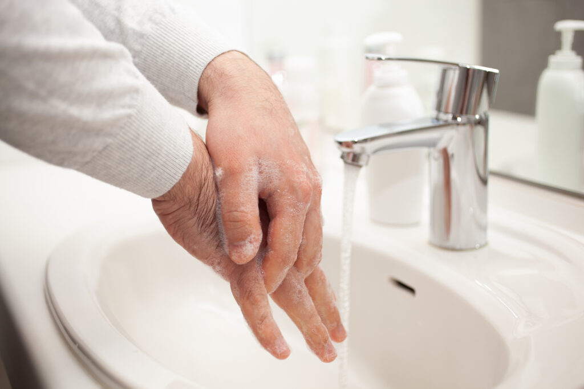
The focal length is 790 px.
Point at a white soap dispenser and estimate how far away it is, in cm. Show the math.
Location: (394, 165)
Opposite edges: (387, 32), (399, 222)
Size in the image = √((399 - 387)² + (222 - 32)²) = 190 px
True size ≈ 18.5 cm
Depth = focal length × true size / size in the image = 790 × 18.5 / 190 = 76.9 cm
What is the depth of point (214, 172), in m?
0.591
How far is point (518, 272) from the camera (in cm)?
67.3
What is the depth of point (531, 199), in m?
0.778
